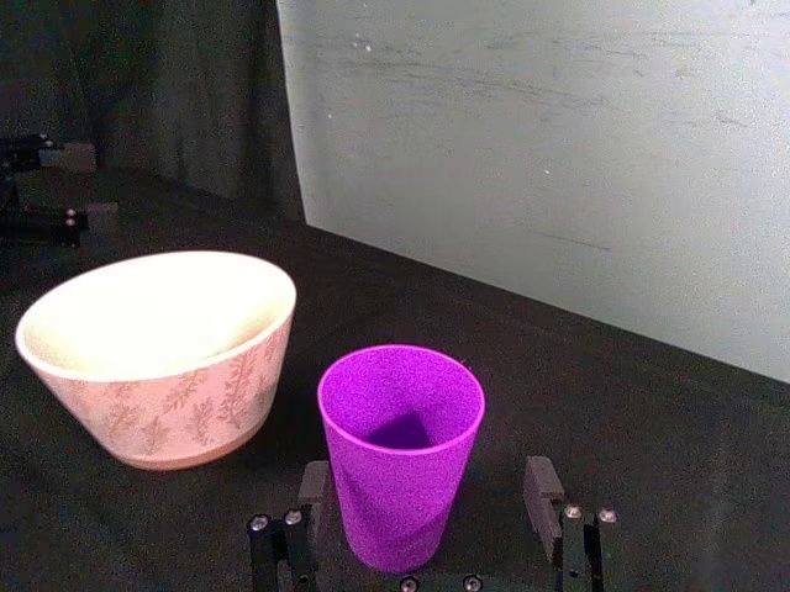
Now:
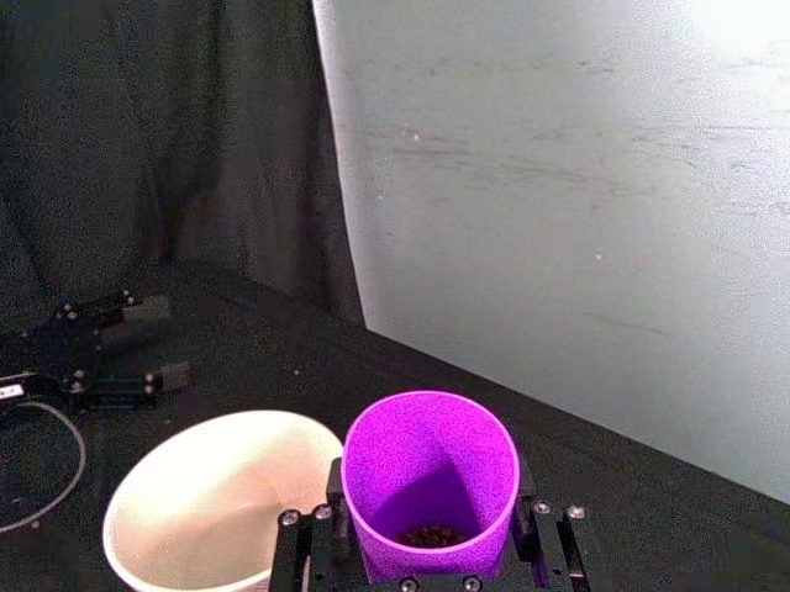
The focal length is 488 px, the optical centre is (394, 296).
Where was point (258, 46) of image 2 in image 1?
out of view
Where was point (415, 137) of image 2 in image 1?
[366, 48]
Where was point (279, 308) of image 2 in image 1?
[220, 207]
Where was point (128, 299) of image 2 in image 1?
[47, 142]
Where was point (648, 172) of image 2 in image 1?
[597, 81]
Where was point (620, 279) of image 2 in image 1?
[565, 194]
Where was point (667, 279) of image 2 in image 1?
[609, 192]
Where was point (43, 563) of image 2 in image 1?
out of view
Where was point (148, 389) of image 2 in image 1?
[70, 222]
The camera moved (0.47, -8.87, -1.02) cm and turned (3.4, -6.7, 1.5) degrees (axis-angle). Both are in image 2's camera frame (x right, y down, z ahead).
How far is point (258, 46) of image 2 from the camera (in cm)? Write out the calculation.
Same point in image 1: out of view, so can't triangulate
Estimated depth ≈ 79.5 cm
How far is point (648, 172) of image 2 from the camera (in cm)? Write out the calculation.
Same point in image 1: (597, 81)
Lens distortion: small
Without the rotation = (597, 81) rotated by (-3.4, 6.7, -1.5) degrees = (656, 98)
Shift in y = 98 - 172 = -74 px
Pixels from centre = 98 - 296 = -198 px
Depth = (focal length · move down - pixels from centre · move ahead) / shift = (488 · (-8.87) - (-198) · (-1.02)) / (-74) = (-4328.56 - 201.96) / (-74) = -4530.52 / (-74) = 61.2 cm
